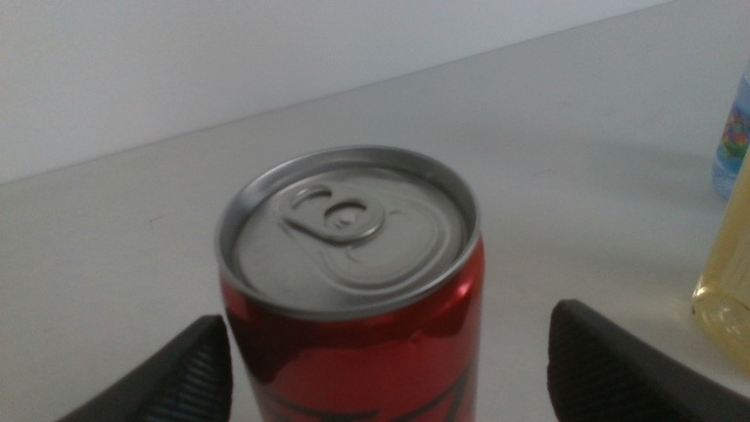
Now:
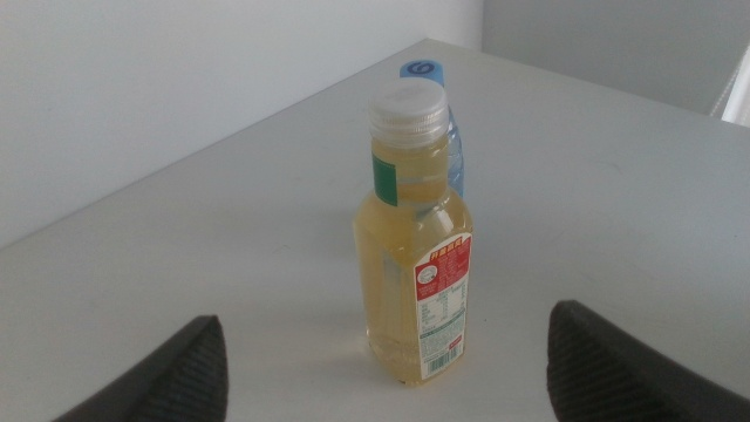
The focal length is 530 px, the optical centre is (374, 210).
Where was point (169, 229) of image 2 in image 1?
[404, 128]
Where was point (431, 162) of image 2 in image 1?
out of view
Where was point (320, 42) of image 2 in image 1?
out of view
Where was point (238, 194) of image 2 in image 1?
[487, 107]
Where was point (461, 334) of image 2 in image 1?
out of view
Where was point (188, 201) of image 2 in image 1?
[427, 105]
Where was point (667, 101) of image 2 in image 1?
out of view
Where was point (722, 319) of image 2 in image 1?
out of view
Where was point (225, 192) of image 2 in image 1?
[471, 104]
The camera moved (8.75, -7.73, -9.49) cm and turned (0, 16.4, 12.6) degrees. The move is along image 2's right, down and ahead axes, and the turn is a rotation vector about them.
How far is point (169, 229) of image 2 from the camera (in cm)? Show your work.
In image 1: (404, 128)
Lens distortion: small
With the camera's turn undone = (404, 128) rotated by (0, -16.4, -12.6) degrees = (232, 138)
Disparity in y = 138 − 229 = -91 px
Pixels from centre = 138 − 210 = -72 px
Depth = (focal length × move down − pixels from centre × move ahead) / disparity = (530 × (-7.73) − (-72) × (-9.49)) / (-91) = (-4096.9 − 683.28) / (-91) = -4780.18 / (-91) = 52.5 cm
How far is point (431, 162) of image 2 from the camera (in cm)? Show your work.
In image 1: out of view, so can't triangulate
Depth ≈ 25.6 cm
